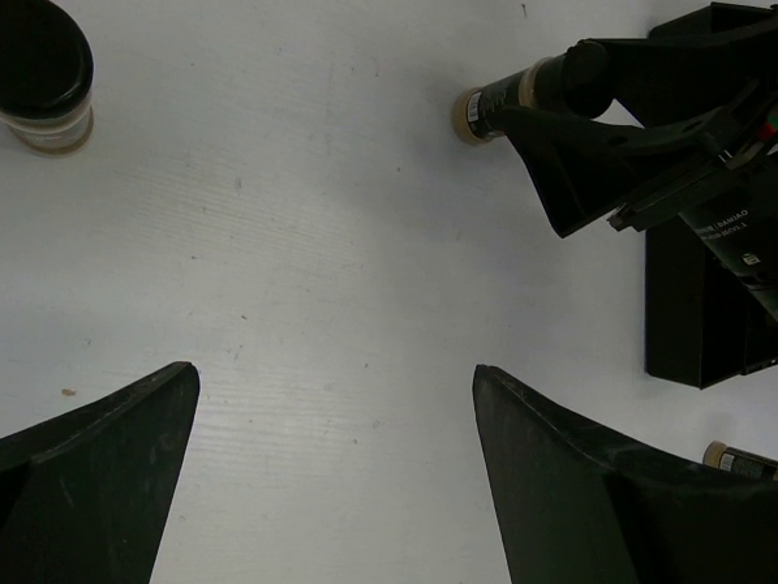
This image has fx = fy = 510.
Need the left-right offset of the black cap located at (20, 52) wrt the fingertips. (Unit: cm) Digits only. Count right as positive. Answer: -10.3
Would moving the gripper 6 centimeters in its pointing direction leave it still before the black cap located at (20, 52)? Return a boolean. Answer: true
